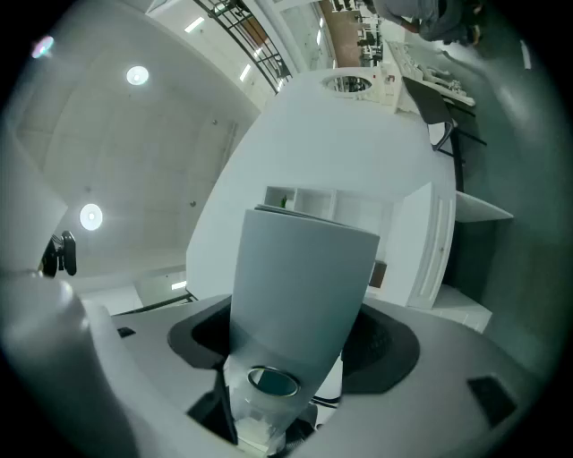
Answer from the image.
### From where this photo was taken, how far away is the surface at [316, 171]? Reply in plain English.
Estimated at 1.22 m.

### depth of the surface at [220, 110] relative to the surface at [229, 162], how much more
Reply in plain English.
By about 1.29 m.

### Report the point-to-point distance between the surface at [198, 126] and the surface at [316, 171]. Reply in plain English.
The distance is about 3.75 m.

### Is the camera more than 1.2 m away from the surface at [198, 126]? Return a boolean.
true

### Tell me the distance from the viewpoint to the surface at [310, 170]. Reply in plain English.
Maybe 1.25 m.

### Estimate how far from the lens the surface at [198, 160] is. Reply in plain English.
The camera is 3.08 m from the surface at [198, 160].

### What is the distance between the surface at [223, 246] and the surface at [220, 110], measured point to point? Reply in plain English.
Approximately 4.24 m.

